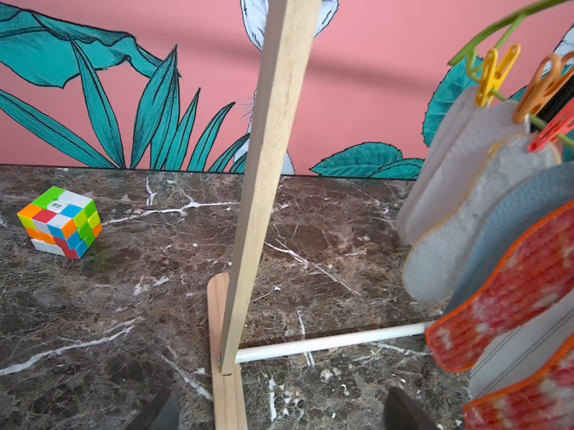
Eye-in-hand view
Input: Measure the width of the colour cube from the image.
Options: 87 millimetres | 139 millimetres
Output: 87 millimetres
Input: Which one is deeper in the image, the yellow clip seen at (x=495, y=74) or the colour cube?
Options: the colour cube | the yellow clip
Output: the colour cube
